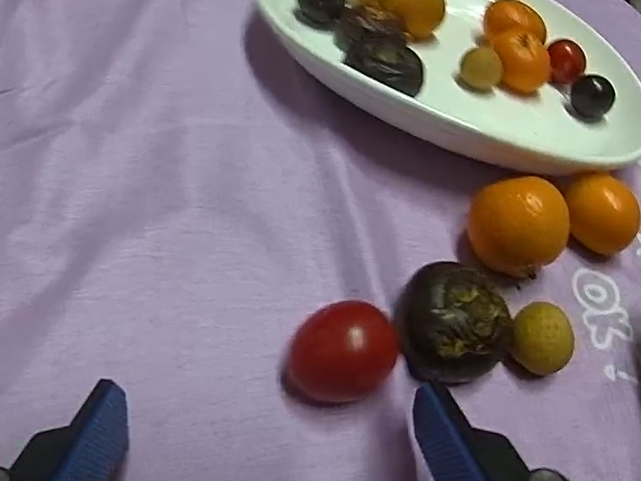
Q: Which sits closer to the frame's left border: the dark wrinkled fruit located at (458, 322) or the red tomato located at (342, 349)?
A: the red tomato
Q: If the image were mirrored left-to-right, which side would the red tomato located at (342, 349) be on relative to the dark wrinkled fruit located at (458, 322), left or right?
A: right
